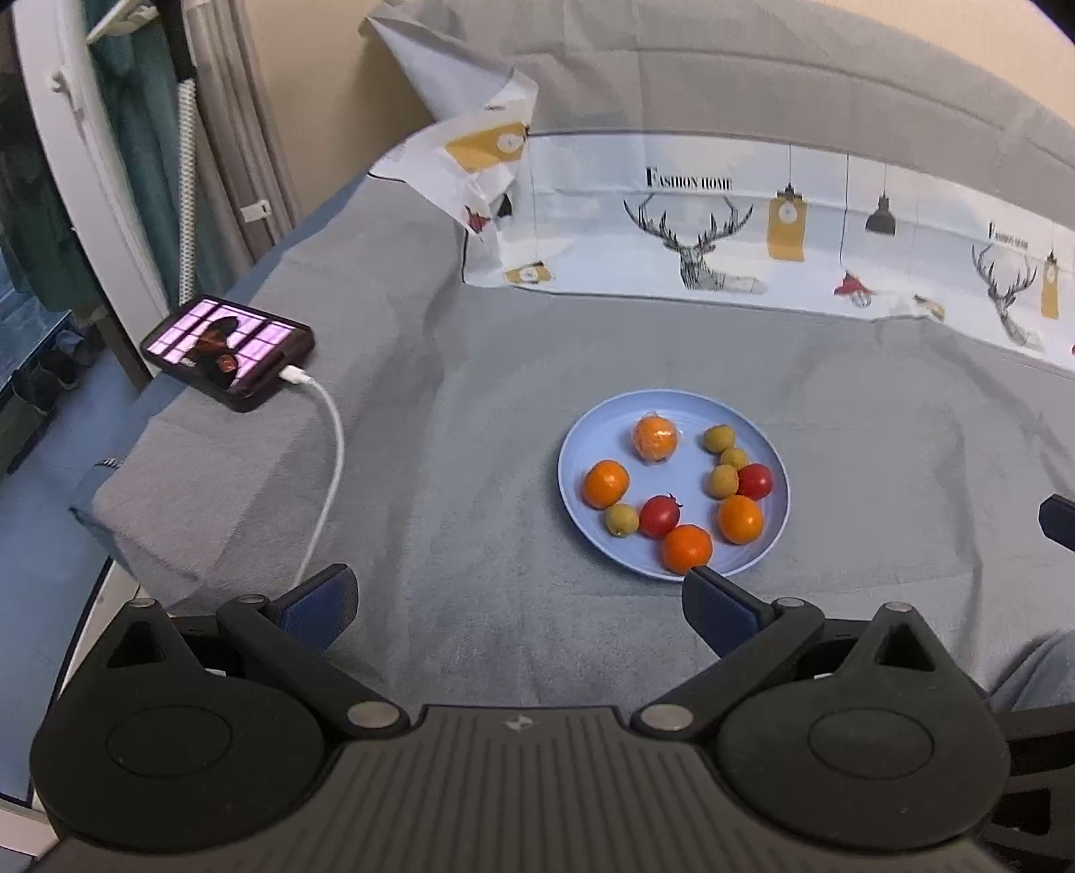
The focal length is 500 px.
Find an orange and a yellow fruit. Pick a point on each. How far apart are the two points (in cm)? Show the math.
Orange: pixel (606, 483), depth ≈ 37.8 cm
Yellow fruit: pixel (722, 483), depth ≈ 38.7 cm
Difference in the image plane ≈ 10.0 cm
Depth difference = 38.7 - 37.8 = 0.9 cm
Distance = √(difference in the image plane² + depth difference²) = √(10.0² + 0.9²) = 10.0 cm
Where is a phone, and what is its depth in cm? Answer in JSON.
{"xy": [229, 350], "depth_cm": 29.6}
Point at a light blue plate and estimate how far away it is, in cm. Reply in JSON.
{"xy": [598, 434], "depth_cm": 43.8}
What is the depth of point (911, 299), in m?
0.556
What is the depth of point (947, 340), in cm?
49.4
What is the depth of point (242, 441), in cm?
26.7
